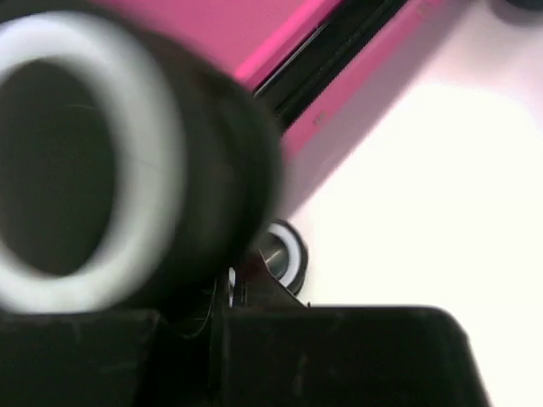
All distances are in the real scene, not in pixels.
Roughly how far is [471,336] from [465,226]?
0.225ft

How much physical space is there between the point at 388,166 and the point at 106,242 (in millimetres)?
231

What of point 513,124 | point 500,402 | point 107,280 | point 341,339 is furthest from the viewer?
point 513,124

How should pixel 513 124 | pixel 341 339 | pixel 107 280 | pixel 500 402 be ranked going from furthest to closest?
pixel 513 124 → pixel 500 402 → pixel 107 280 → pixel 341 339

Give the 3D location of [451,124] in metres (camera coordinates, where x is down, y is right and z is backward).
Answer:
(-0.056, 0.126, -0.279)

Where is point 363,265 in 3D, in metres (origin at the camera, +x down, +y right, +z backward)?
(0.042, 0.061, -0.266)

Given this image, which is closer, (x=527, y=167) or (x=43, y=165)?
(x=43, y=165)

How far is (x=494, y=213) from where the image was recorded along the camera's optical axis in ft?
0.855

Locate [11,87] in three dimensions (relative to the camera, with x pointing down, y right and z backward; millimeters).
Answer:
(-26, -58, -85)

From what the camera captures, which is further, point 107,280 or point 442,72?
point 442,72

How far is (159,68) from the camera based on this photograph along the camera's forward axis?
0.267ft

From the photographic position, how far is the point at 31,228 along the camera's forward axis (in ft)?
0.291

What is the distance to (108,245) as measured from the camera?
0.271ft

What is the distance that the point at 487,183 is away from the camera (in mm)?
266

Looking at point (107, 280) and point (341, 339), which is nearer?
point (341, 339)

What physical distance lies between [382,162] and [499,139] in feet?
0.259

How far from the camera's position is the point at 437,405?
3.0 centimetres

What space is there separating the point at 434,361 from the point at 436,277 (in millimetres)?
246

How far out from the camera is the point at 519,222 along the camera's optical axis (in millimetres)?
257

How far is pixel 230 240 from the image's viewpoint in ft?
0.320

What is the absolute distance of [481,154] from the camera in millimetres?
271

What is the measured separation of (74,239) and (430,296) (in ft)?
0.752
